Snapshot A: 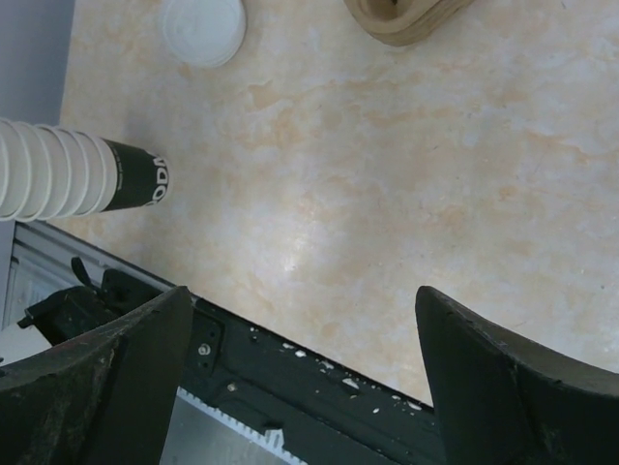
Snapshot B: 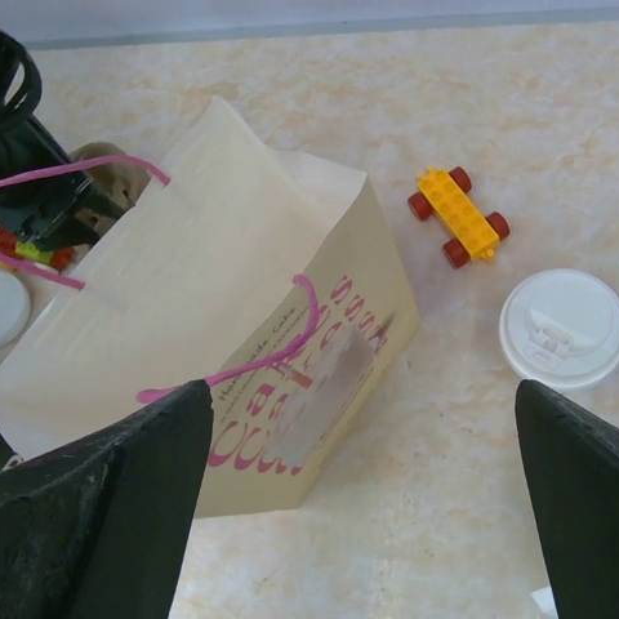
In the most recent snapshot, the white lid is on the right.
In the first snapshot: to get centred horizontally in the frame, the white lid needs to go right.
